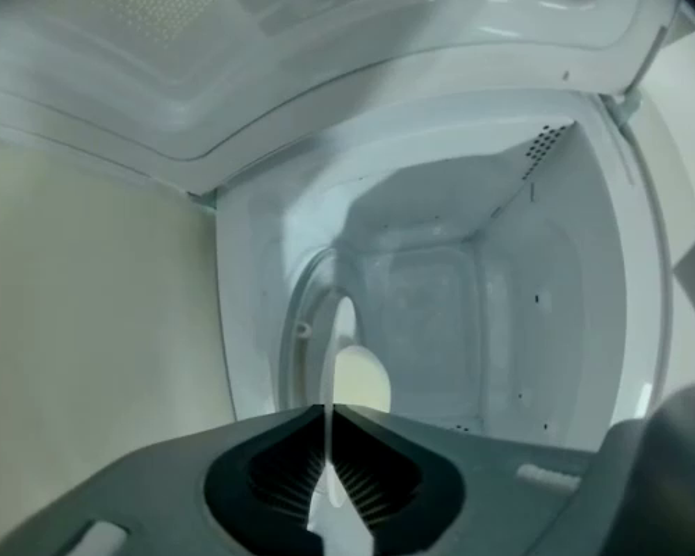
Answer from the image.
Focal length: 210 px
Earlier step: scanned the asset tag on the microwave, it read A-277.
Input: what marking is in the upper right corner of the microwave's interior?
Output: Cluster of small dark vent holes
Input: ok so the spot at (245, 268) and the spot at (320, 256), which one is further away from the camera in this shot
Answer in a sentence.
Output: Between the spot at (245, 268) and the spot at (320, 256), the one lying at greater depth is the spot at (320, 256).
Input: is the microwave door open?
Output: Yes, it's open
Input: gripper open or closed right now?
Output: Closed
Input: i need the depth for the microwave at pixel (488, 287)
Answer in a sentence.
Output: In this image, the depth of the microwave at pixel (488, 287) is roughly 26.2 cm.
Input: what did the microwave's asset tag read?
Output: The microwave's asset tag read A-277.
